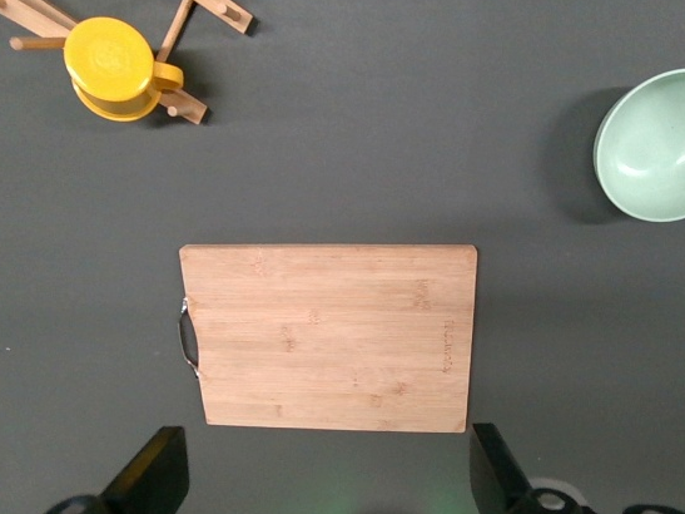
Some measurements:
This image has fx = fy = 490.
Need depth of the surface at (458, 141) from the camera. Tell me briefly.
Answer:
The surface at (458, 141) sits about 49.6 cm away.
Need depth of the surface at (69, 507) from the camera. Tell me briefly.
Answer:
The surface at (69, 507) sits about 10.5 cm away.
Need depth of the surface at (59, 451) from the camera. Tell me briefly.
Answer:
The surface at (59, 451) sits about 67.9 cm away.
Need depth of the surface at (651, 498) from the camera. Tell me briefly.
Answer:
The surface at (651, 498) sits about 60.3 cm away.
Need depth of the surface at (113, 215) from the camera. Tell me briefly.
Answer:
The surface at (113, 215) sits about 56.2 cm away.
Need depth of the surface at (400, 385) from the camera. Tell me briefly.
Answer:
The surface at (400, 385) sits about 57.7 cm away.
